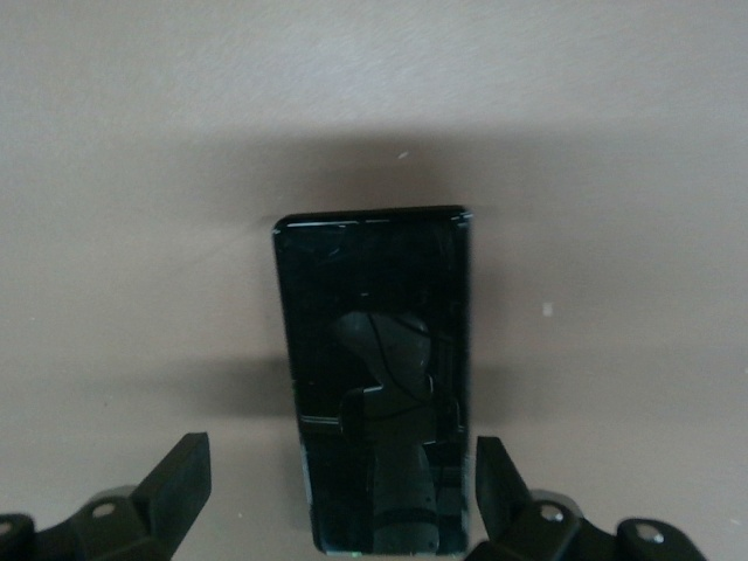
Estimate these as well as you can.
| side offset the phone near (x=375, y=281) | 0.010 metres right |
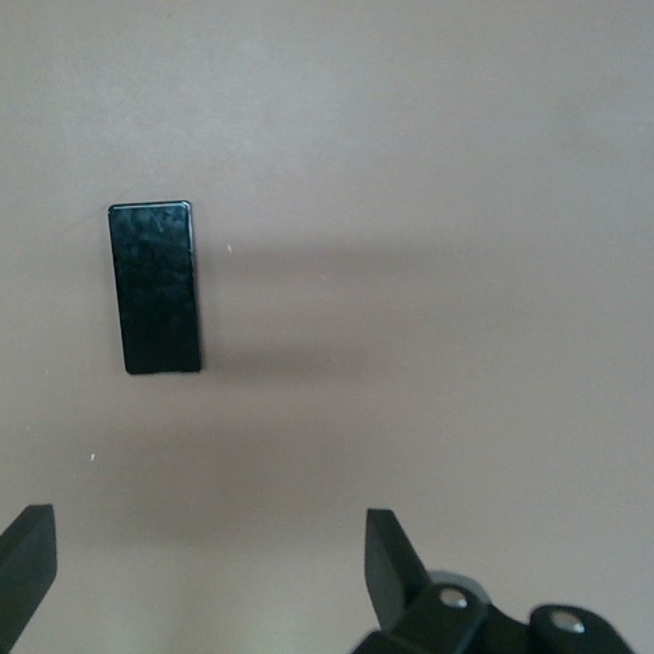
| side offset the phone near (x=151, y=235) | 0.072 metres left |
